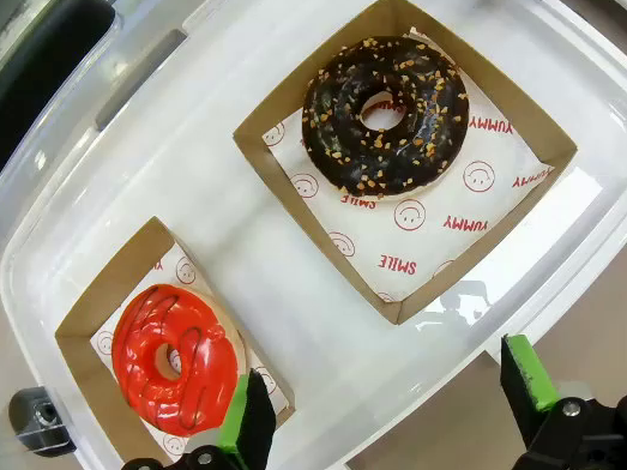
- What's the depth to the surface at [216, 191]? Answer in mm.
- That's 274 millimetres.
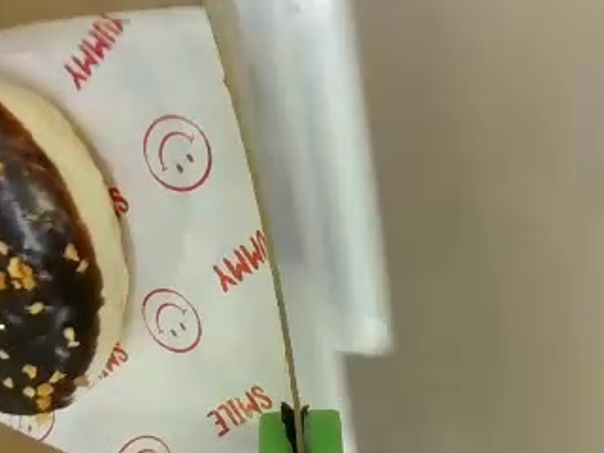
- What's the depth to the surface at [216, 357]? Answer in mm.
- That's 162 millimetres.
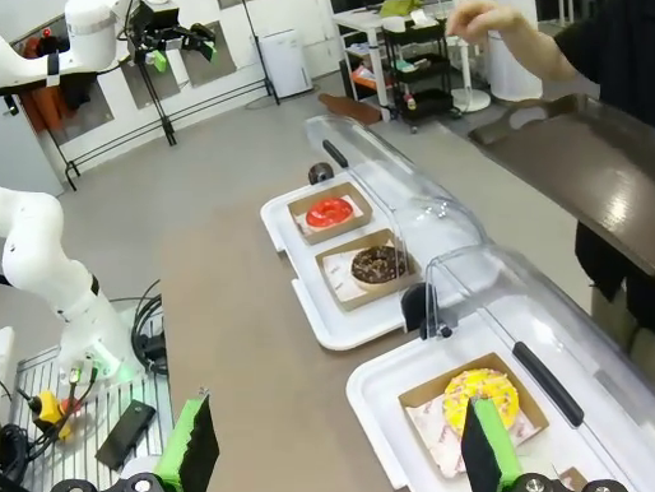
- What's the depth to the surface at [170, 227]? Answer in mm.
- That's 2596 millimetres.
